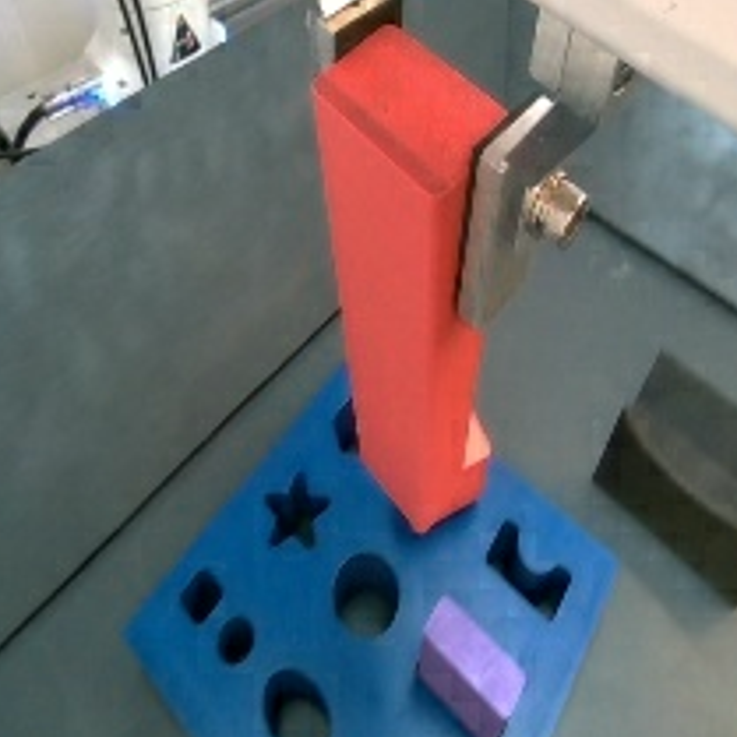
Let me check the distance from the spot at (594, 230) to the spot at (118, 238).
[A] 475 mm
[B] 234 mm
[A]
For this image, determine the depth of the spot at (523, 315).
[A] 539 mm
[B] 257 mm
[A]
Find out if the spot at (594, 230) is farther than 290 mm from the camera
[A] Yes
[B] No
[A]
Judge whether the spot at (664, 400) lies more than 1000 mm away from the camera.
[A] No
[B] Yes
[A]
What is the distance between the spot at (51, 386) and the spot at (580, 421), measured point to point?
[A] 228 mm
[B] 422 mm
[B]
If I drew a straight line from the spot at (664, 400) to the spot at (516, 89), how long would it be?
[A] 714 mm
[B] 1528 mm
[C] 333 mm
[D] 3272 mm
[C]
